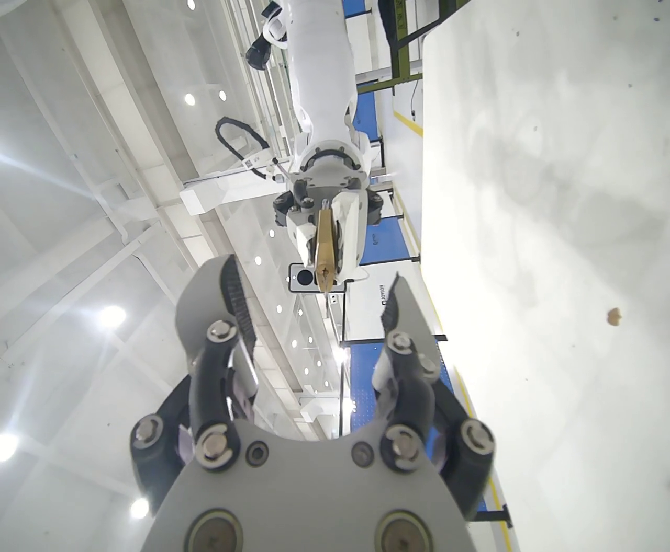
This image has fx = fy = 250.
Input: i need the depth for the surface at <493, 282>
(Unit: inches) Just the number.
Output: 13.3
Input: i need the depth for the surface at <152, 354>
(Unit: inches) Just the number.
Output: 117.6
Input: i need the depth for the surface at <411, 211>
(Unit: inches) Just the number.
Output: 157.2
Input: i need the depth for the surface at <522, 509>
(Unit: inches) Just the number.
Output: 11.0
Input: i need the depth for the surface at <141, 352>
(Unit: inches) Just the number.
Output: 112.4
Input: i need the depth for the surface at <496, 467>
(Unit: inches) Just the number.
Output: 14.1
